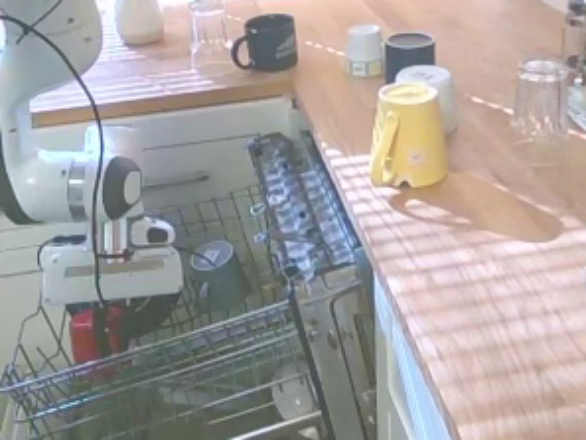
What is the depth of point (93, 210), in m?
1.010
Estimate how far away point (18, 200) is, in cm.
100.3
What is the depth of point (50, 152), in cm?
103.5
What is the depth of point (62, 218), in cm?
102.2
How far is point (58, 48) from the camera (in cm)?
87.5
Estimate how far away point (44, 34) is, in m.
0.864
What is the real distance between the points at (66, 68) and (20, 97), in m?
0.082
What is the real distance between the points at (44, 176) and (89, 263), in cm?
17.7
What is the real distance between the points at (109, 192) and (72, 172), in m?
0.055
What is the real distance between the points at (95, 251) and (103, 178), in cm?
16.7
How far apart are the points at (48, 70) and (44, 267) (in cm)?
34.4
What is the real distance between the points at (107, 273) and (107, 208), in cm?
16.0
